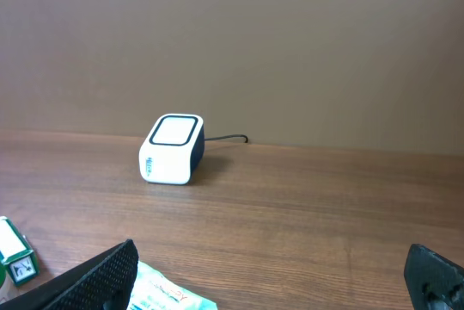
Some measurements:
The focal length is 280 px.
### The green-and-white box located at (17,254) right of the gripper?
Nope

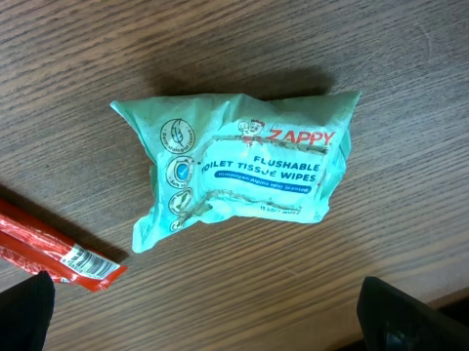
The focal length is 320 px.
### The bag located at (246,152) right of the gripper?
Yep

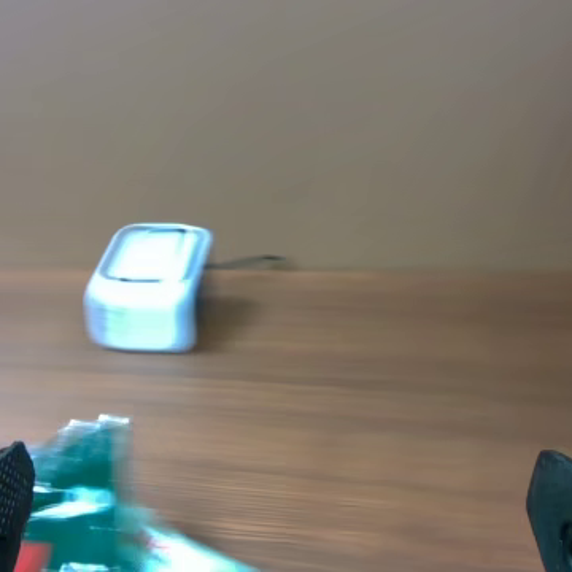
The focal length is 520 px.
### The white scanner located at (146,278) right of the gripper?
Nope

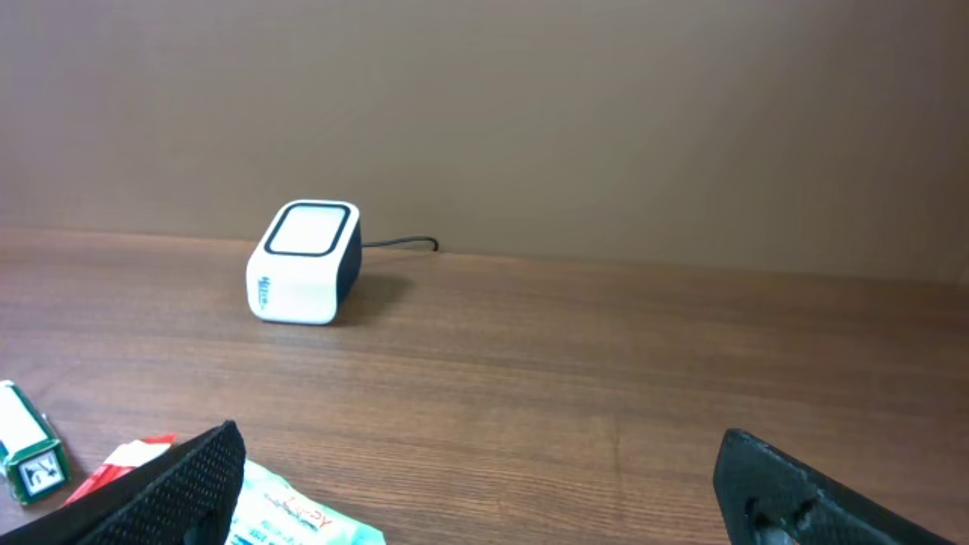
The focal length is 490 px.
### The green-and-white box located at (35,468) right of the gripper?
Nope

